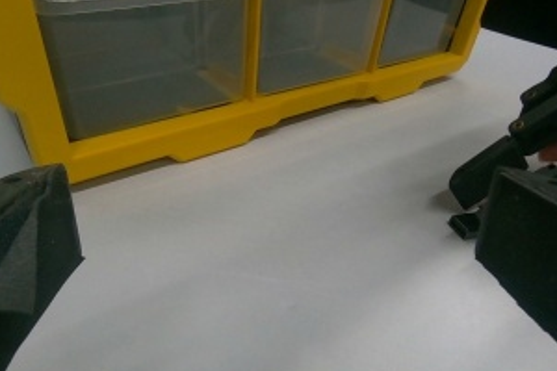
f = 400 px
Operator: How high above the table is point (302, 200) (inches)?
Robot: 0.0 inches
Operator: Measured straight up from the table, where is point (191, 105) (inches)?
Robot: 1.2 inches
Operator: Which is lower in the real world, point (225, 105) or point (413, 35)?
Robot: Point (225, 105)
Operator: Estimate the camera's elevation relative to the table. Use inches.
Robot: 5.5 inches
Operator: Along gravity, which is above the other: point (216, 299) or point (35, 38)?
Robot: Point (35, 38)
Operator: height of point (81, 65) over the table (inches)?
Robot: 2.6 inches
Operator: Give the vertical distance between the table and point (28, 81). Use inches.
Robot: 2.6 inches
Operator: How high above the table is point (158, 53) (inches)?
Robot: 2.6 inches
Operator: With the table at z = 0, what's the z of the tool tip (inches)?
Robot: 3.1 inches
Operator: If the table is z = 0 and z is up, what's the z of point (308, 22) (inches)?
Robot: 2.8 inches
